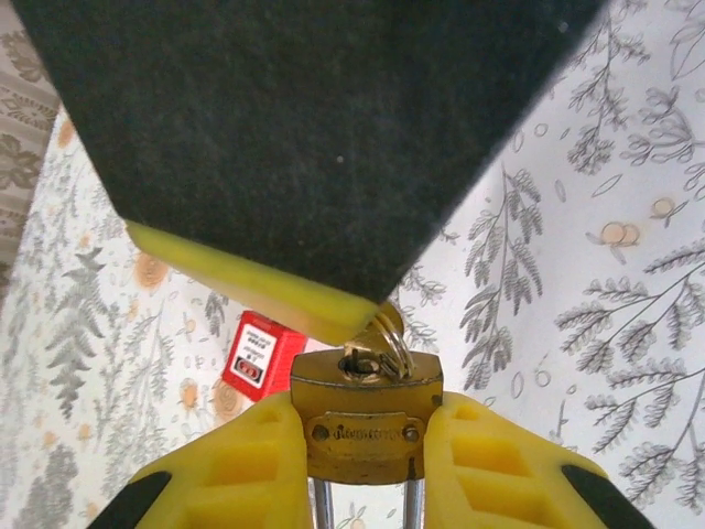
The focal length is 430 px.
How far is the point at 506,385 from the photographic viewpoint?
19.2 centimetres

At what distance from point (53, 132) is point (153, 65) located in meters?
0.605

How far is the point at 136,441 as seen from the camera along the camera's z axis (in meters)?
0.318

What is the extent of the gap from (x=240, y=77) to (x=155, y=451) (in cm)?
33.5

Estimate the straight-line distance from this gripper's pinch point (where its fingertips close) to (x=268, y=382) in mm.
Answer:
156

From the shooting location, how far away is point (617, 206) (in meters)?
0.183

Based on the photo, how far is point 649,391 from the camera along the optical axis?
16.5 cm

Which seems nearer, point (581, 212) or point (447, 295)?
point (581, 212)

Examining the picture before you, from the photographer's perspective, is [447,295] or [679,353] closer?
[679,353]

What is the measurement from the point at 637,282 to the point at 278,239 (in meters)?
0.179

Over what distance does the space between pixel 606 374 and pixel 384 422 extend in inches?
5.28

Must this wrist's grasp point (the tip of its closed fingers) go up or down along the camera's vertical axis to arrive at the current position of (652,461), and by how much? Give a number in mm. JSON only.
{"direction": "down", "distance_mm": 40}

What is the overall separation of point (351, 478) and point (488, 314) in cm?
13.5

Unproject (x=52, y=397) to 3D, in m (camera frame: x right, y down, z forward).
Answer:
(-0.282, 0.122, 0.394)

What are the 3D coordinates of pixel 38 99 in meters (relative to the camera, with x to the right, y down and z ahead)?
(-0.403, -0.209, 0.538)

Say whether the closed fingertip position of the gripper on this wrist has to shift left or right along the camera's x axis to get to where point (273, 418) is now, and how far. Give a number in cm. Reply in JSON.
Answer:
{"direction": "left", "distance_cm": 1.8}

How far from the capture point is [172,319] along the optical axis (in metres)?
0.324

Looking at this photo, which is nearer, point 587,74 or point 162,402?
point 587,74

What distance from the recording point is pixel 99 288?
388 millimetres

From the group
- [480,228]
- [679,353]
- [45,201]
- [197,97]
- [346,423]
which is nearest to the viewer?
[197,97]

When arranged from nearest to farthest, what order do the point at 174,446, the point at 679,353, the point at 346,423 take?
the point at 346,423 < the point at 679,353 < the point at 174,446

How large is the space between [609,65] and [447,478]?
0.690 feet

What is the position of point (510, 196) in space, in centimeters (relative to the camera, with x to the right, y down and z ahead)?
(7.5, -3.3, 20.9)

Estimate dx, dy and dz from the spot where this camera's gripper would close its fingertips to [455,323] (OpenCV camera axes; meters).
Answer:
(0.047, -0.006, 0.116)

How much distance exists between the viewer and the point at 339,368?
0.278 feet

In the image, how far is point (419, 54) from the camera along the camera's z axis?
0.031 metres

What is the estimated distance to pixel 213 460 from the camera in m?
0.070
